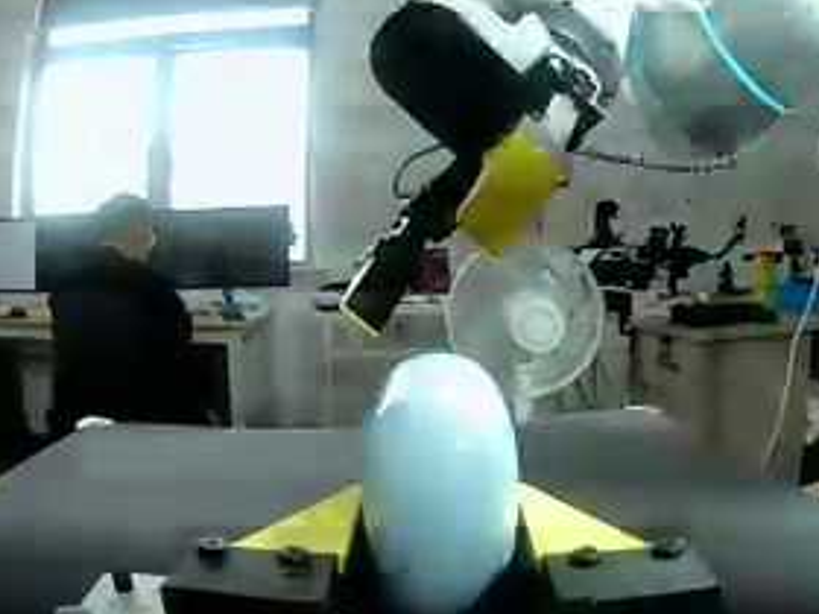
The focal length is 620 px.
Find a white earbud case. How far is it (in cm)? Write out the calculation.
Location: (440, 437)
Endpoints: (364, 486), (516, 486)
Apparent span = 516 - 364 = 152 px
Physical span ≈ 2.7 cm
Distance = focal length × physical span / apparent span = 620 × 2.7 / 152 = 11.0 cm
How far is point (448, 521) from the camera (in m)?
0.097
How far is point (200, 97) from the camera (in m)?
2.763
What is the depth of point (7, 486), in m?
0.413
